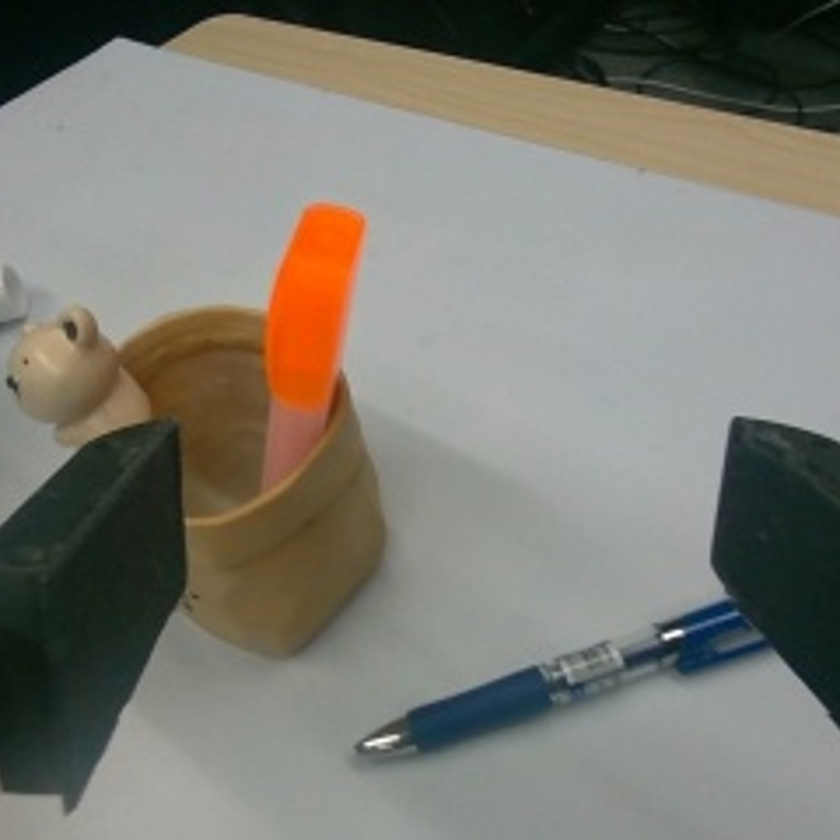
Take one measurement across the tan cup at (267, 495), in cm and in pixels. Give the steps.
Actual size ~ 9.8 cm
Opposite edges: (221, 310), (304, 642)
Apparent size = sqrt((304 - 221)**2 + (642 - 310)**2) = 342 px
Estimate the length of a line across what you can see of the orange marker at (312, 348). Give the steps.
Actual size ~ 1.6 cm
Opposite edges: (266, 341), (342, 354)
Apparent size = sqrt((342 - 266)**2 + (354 - 341)**2) = 77 px
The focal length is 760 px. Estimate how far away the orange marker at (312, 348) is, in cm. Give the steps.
Depth = focal length * actual size / apparent size = 760 * 1.6 / 77 = 15.8 cm
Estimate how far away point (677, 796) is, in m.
0.190
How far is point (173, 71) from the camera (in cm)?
49.5
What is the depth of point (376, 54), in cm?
51.5
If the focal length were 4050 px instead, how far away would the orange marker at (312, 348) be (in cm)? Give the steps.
Depth = focal length * actual size / apparent size = 4050 * 1.6 / 77 = 84.2 cm
